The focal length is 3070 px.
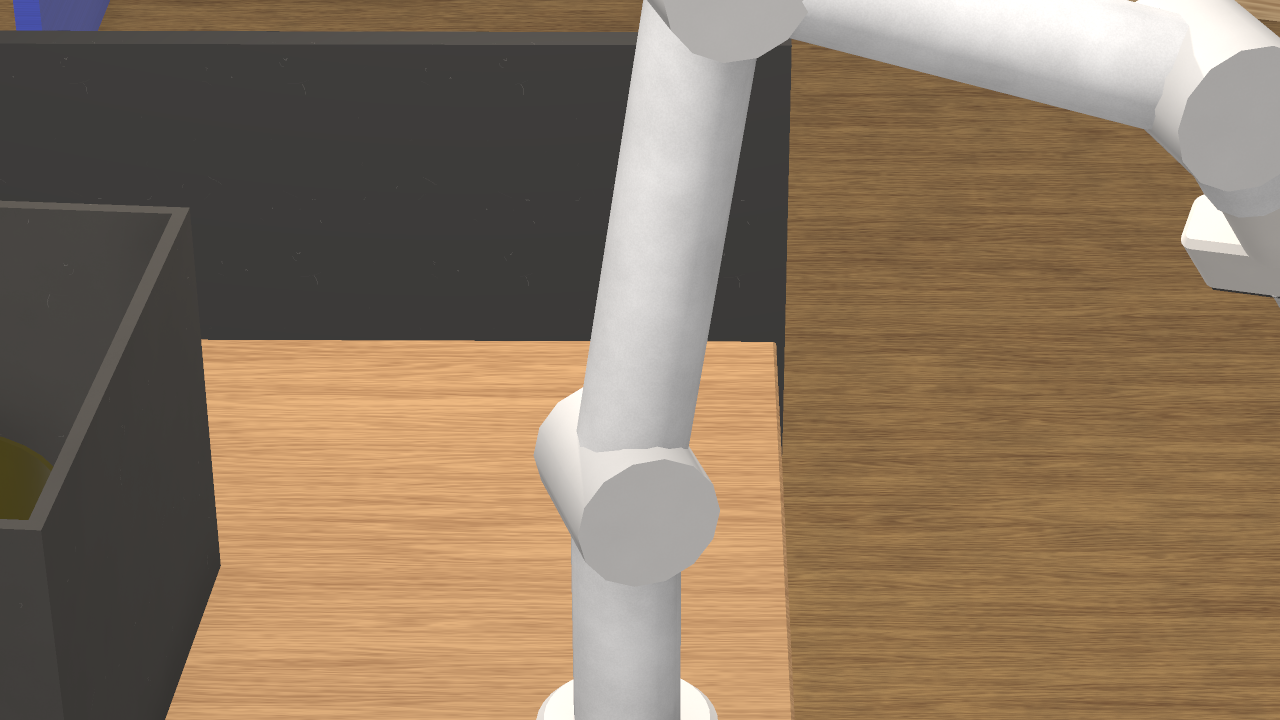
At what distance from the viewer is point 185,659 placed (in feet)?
5.243

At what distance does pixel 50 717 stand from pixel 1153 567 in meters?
2.081

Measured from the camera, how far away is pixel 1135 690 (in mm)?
3084

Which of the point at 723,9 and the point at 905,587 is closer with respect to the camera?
the point at 723,9

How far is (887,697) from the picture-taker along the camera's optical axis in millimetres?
3076

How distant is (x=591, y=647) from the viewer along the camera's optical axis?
145.5 centimetres

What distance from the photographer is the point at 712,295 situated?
1.378 m

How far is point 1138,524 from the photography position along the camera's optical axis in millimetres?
3347

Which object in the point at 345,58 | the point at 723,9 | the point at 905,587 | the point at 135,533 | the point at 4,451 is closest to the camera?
the point at 723,9

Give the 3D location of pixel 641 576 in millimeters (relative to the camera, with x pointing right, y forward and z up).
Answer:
(1, 1415, -100)

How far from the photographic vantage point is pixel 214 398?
1831mm

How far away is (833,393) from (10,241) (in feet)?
6.855

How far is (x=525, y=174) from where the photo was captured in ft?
6.457

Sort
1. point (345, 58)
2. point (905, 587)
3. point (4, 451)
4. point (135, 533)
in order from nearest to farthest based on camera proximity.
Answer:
point (135, 533)
point (4, 451)
point (345, 58)
point (905, 587)

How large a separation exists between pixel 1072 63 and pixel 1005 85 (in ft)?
0.101

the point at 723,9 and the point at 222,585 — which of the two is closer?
the point at 723,9

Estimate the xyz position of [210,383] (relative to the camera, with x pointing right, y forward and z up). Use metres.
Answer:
(-0.258, 1.846, -0.014)

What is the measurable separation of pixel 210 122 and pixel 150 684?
0.533 metres

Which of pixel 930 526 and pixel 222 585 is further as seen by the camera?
pixel 930 526

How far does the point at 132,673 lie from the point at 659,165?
0.378 m

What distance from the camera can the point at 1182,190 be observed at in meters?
4.037

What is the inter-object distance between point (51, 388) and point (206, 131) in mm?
374

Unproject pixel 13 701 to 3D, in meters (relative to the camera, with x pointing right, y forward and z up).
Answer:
(-0.277, 1.355, -0.151)
